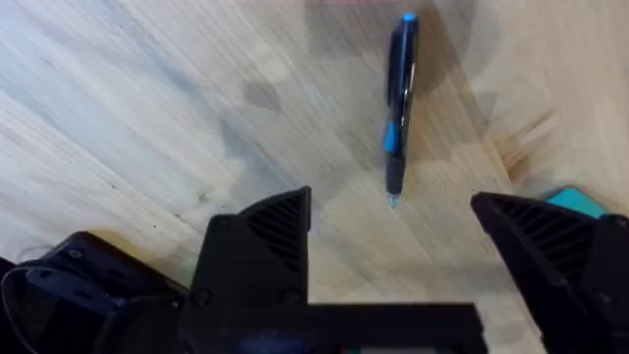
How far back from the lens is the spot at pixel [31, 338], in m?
0.291 metres
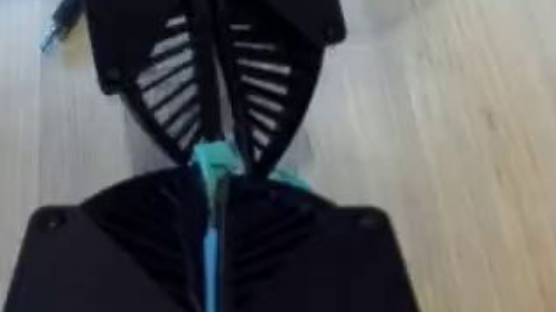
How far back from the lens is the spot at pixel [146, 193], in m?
0.158 metres
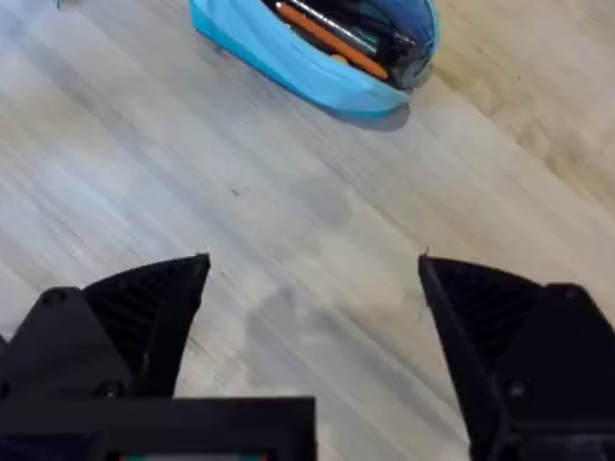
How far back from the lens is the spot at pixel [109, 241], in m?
0.436 metres
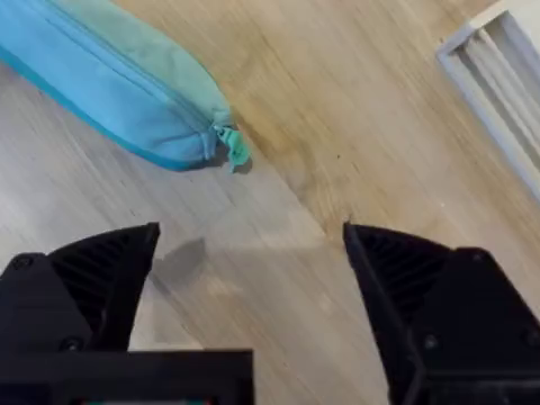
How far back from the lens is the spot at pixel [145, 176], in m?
0.334 metres
